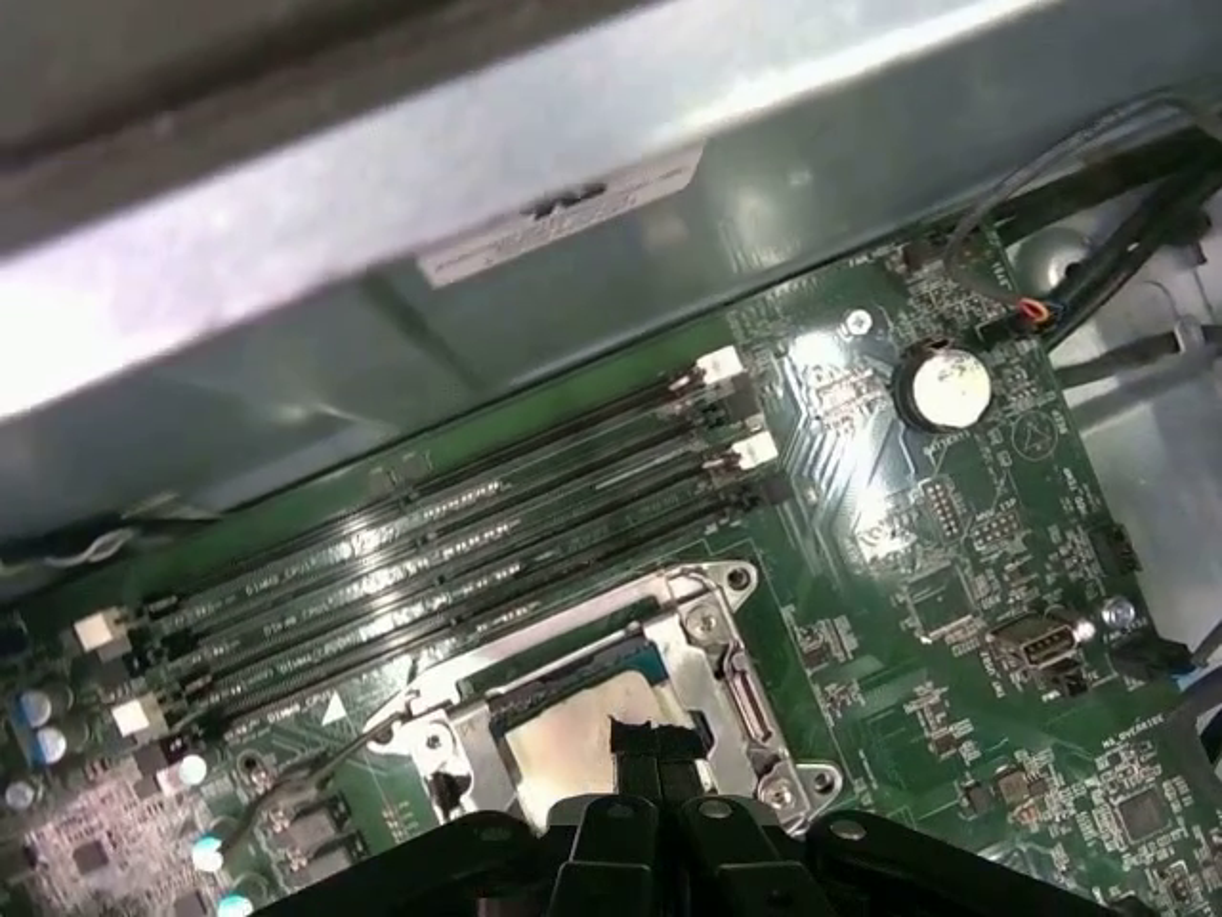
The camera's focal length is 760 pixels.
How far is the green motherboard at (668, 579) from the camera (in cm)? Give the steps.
Real size ≈ 26.7 cm
Endpoints: (70, 582), (1137, 578)
Apparent size = √((1137 - 70)² + (582 - 578)²) = 1067 px
Depth = focal length × real size / apparent size = 760 × 26.7 / 1067 = 19.0 cm
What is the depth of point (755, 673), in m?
0.18
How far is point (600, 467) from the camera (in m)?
0.18
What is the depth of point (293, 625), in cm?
18.0
